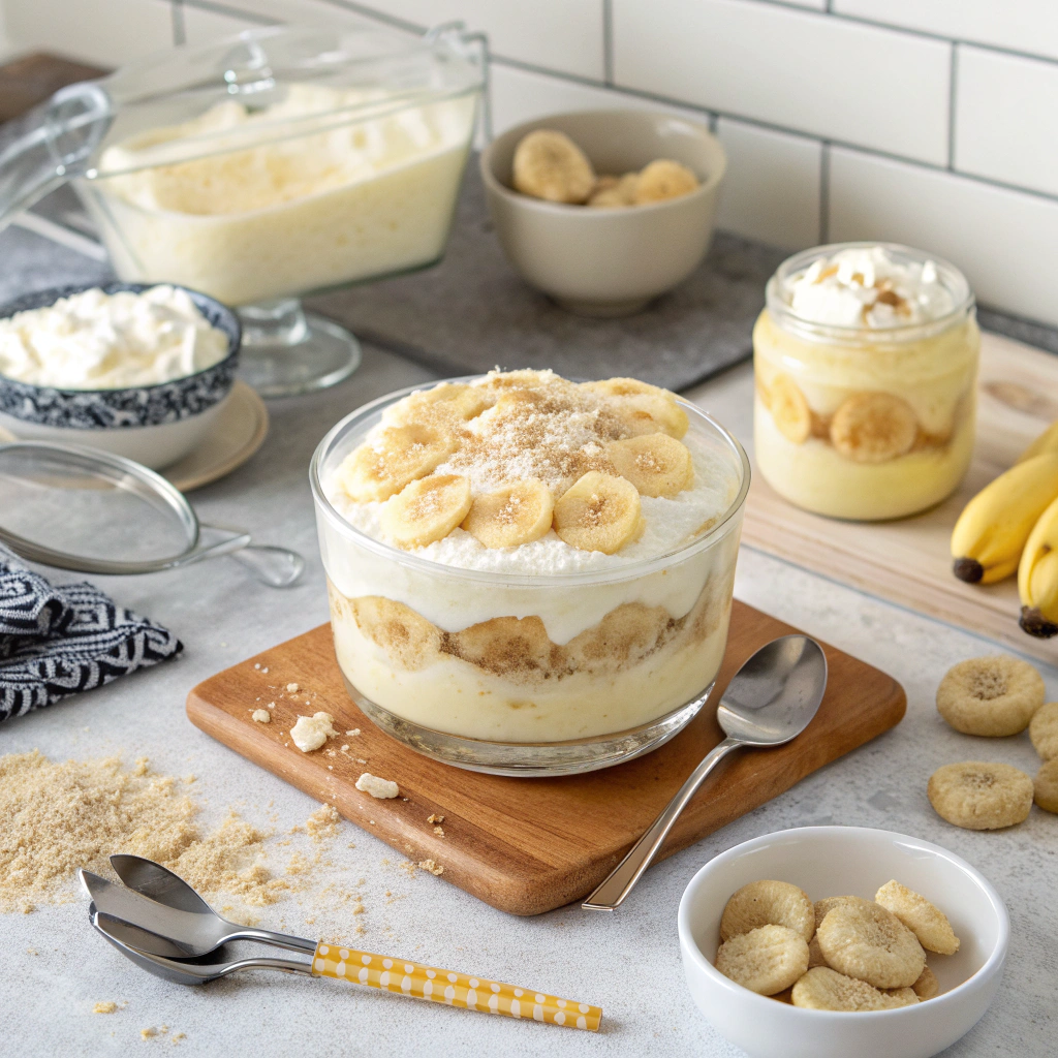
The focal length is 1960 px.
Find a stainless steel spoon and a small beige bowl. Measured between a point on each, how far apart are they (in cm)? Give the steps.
Stainless steel spoon: pixel (744, 722), depth ≈ 75.4 cm
Small beige bowl: pixel (614, 235), depth ≈ 105.1 cm
Difference across the image ≈ 23.5 cm
Depth difference = 105.1 − 75.4 = 29.7 cm
Distance = √(difference across the image² + depth difference²) = √(23.5² + 29.7²) = 37.9 cm
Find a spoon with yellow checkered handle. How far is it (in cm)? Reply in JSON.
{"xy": [323, 959], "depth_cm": 65.4}
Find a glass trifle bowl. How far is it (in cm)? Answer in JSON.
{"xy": [541, 593], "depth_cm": 67.4}
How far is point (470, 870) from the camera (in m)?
0.69
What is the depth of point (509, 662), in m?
0.69
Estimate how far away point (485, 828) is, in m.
0.71
